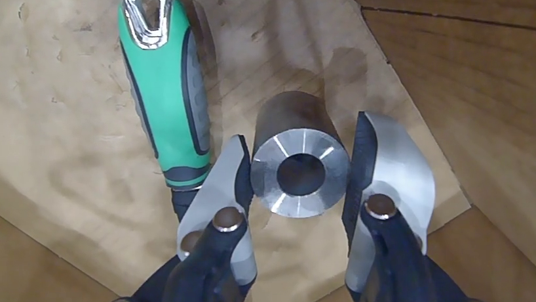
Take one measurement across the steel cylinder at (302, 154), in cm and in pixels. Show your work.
Real span ≈ 3.1 cm
Edges: (253, 149), (348, 160)
Span in the image = √((348 − 253)² + (160 − 149)²) = 96 px
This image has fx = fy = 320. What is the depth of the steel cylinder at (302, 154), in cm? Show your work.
Distance = focal length × real span ÷ span in the image = 320 × 3.1 ÷ 96 = 10.3 cm
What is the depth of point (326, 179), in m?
0.106
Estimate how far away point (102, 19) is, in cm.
13.8
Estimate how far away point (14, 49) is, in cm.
13.8
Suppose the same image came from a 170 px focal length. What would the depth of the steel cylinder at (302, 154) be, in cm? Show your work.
Distance = focal length × real span ÷ span in the image = 170 × 3.1 ÷ 96 = 5.5 cm
